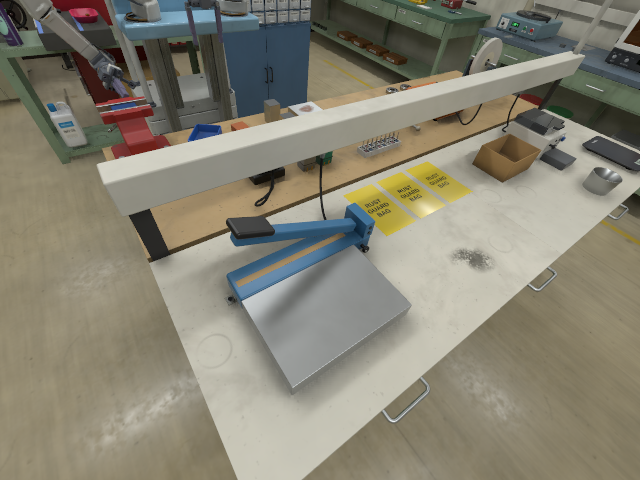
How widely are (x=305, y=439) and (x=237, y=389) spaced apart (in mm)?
146

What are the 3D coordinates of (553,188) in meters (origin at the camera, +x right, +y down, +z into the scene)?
(0.824, -0.182, 1.057)

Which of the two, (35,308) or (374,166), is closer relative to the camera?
(374,166)

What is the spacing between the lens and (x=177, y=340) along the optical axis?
1407 millimetres

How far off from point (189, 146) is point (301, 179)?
1.374 ft

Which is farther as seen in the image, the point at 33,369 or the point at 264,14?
the point at 264,14

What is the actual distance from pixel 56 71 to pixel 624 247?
539.6 cm

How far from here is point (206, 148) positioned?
60.3cm

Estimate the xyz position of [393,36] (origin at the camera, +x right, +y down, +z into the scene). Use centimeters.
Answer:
(99.1, -274.3, 403.5)

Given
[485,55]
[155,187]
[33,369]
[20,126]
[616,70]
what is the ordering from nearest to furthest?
[155,187]
[33,369]
[485,55]
[616,70]
[20,126]

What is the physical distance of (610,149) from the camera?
1.253m

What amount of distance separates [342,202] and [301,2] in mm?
2361

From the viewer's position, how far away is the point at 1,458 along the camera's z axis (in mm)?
1074

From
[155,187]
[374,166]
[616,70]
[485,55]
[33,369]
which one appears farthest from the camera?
[616,70]

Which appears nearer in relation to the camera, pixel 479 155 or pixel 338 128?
pixel 338 128

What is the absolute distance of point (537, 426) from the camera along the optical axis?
4.236ft

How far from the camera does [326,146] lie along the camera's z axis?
0.758 meters

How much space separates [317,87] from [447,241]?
322.3cm

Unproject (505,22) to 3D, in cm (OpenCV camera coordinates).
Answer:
(156.6, -183.6, 252.7)

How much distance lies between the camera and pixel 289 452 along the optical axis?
0.486 metres

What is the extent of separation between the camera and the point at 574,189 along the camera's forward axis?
1.064 metres

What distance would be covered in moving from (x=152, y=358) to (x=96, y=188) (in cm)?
137.1

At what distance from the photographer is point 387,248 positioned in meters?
0.801
